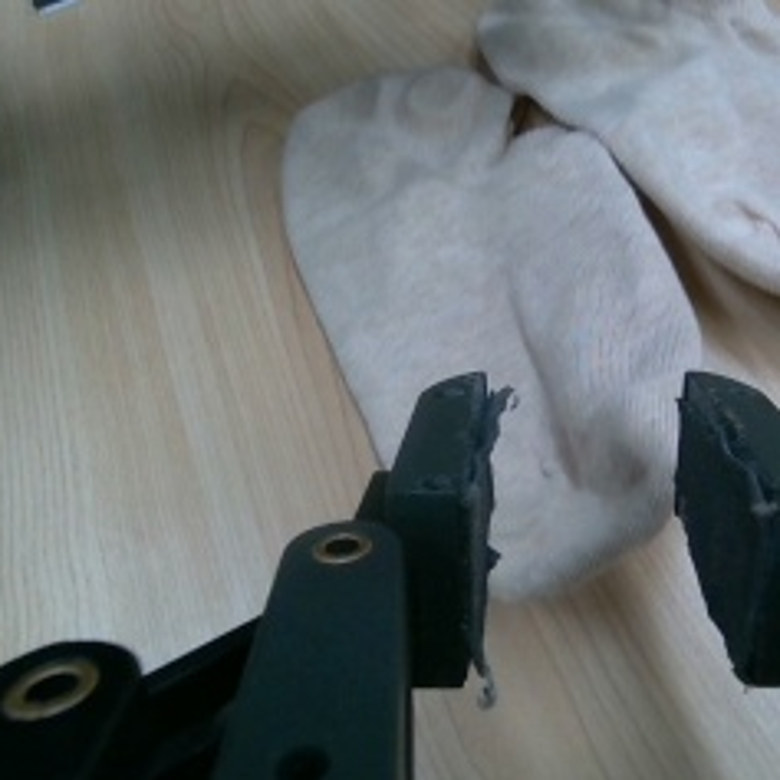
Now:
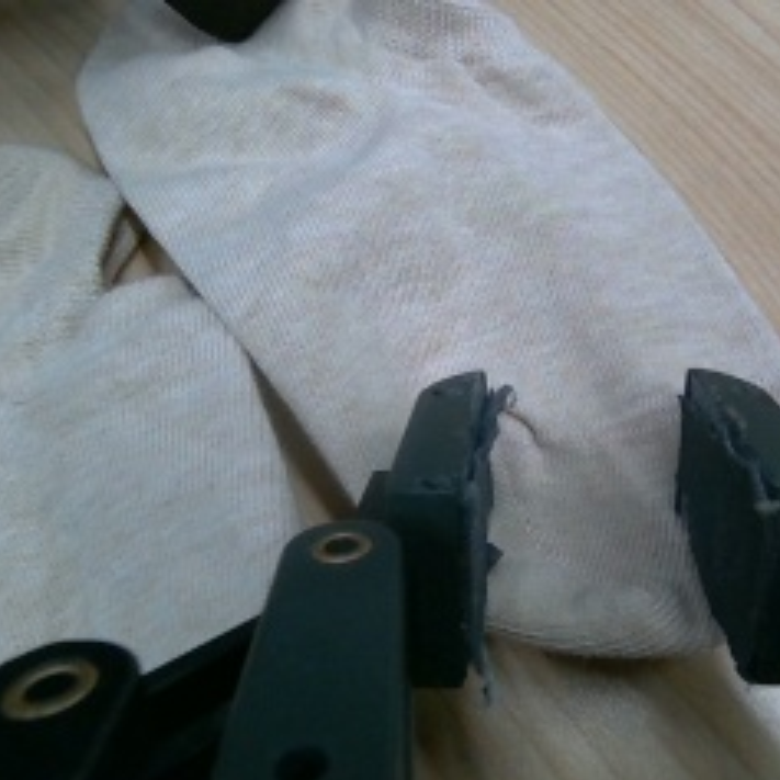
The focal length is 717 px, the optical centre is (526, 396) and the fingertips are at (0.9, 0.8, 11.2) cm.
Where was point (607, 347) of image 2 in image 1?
out of view
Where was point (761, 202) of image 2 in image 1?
out of view
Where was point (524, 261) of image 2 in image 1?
[772, 135]
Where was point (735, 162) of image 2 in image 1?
out of view
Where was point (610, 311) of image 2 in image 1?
out of view
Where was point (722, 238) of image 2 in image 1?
out of view
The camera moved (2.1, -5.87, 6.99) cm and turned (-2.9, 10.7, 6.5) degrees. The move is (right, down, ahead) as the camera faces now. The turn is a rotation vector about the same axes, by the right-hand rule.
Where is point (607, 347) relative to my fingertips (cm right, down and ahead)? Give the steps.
Same point in image 1: out of view, so can't triangulate
Depth ≈ 10.1 cm
Right of the camera = (x - centre x) * depth / focal length = (607 - 526) * 10.1 / 717 = 1.1 cm
Down from the camera = (y - centre y) * depth / focal length = (347 - 396) * 10.1 / 717 = -0.7 cm
From the fingertips = (right, down, depth) - fingertips = (1.1, -0.7, 10.1) - (0.9, 0.8, 11.2) = (0.2, -1.5, -1.1) cm
Between the fingers? maybe
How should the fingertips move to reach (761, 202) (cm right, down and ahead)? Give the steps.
Same point in image 1: out of view, so can't triangulate
Depth ≈ 13.8 cm
Right of the camera = (x - centre x) * depth / focal length = (761 - 526) * 13.8 / 717 = 4.5 cm
Down from the camera = (y - centre y) * depth / focal length = (202 - 396) * 13.8 / 717 = -3.7 cm
From the fingertips = (right, down, depth) - fingertips = (4.5, -3.7, 13.8) - (0.9, 0.8, 11.2) = (3.6, -4.5, 2.6) cm
Between the fingers? no
